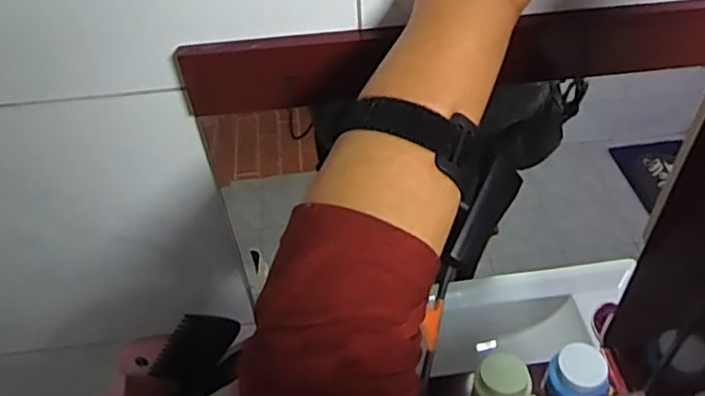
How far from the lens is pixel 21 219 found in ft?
3.93

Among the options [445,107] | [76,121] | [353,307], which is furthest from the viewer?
[76,121]

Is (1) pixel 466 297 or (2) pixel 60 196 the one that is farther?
(1) pixel 466 297

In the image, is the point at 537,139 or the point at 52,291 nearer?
the point at 537,139

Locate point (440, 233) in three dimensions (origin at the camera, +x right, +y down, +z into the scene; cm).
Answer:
(4.6, 1.8, 31.5)

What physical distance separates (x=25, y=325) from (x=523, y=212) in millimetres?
2038

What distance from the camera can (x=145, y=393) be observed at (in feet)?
2.28

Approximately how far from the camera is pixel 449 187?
310 mm

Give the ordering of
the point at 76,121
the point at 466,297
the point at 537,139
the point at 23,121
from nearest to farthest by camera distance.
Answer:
1. the point at 537,139
2. the point at 23,121
3. the point at 76,121
4. the point at 466,297

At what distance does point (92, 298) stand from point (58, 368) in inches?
6.08

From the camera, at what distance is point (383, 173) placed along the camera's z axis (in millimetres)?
292

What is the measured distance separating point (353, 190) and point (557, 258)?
2.58m

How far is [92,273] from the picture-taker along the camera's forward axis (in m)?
1.37

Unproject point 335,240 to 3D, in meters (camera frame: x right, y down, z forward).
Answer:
(-0.007, 0.019, 0.280)

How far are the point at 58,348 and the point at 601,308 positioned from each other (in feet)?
3.88

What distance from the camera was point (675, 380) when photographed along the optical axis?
89.8 cm

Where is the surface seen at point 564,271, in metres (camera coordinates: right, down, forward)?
(0.510, 0.176, 1.462)

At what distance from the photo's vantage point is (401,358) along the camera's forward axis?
0.920ft

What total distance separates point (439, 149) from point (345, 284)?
0.09m

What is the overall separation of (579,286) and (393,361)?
4.236ft

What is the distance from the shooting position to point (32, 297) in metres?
1.23

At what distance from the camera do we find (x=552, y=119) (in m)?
0.95

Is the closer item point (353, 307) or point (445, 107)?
point (353, 307)
